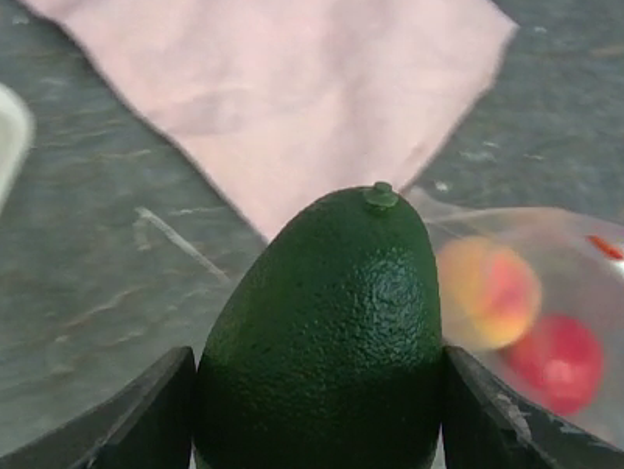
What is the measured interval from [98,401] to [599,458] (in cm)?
30.3

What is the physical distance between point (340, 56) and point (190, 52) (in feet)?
0.359

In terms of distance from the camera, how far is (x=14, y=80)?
34.0 cm

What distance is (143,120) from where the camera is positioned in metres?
0.372

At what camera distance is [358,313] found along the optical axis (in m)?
0.117

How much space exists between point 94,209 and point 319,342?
265mm

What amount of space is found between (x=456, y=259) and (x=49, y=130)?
273 millimetres

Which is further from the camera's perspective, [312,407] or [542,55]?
[542,55]

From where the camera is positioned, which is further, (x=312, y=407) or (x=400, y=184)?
(x=400, y=184)

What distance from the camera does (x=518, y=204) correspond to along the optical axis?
530 millimetres

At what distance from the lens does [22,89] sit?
0.341m

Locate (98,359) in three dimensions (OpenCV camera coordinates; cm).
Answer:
(-11.8, 6.9, 33.4)

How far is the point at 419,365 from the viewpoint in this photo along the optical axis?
0.123m

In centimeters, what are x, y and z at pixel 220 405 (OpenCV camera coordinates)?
(-1.9, 3.6, 12.4)

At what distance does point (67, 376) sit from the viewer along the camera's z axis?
0.324 m

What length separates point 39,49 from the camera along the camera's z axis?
1.146 ft

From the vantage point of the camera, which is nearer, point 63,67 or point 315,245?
point 315,245

